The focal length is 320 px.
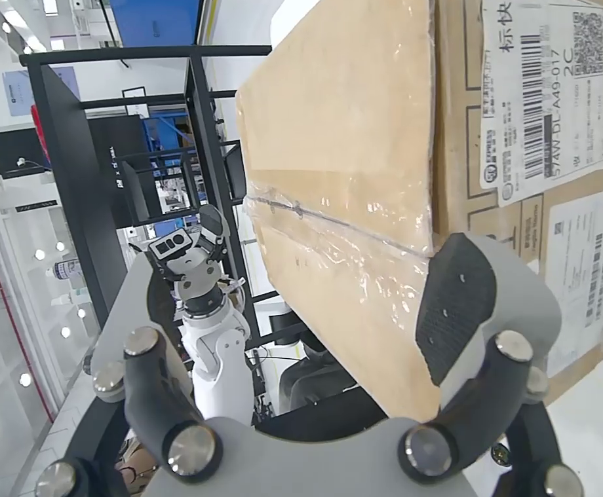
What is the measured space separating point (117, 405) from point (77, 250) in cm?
77.7

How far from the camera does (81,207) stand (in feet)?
2.43

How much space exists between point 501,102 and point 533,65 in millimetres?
23

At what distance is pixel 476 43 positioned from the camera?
97mm

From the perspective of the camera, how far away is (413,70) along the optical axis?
107 mm

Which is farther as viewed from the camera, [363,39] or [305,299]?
[305,299]

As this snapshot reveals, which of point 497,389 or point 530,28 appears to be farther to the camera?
point 530,28

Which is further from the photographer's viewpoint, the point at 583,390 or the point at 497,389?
the point at 583,390

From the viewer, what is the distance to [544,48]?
0.11 m

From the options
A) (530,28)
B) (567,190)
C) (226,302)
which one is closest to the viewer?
(530,28)

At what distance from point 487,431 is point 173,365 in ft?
0.24

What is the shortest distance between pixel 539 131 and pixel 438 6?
2.68 inches

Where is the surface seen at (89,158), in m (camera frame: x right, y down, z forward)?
(-0.574, -0.237, 0.872)

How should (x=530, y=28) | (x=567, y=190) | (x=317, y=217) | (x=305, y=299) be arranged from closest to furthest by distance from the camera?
(x=530, y=28), (x=567, y=190), (x=317, y=217), (x=305, y=299)

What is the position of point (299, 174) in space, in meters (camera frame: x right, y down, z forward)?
(-0.002, -0.052, 0.235)

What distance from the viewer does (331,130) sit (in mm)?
172

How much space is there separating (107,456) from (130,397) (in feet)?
0.05

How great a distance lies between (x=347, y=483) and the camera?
0.177 ft

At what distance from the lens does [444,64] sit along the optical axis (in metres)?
0.10

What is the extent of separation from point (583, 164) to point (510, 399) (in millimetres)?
135

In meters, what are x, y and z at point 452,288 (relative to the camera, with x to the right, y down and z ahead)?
(0.044, 0.013, 0.092)

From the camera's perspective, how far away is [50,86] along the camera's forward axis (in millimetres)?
661

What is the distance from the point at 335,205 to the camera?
0.637 feet
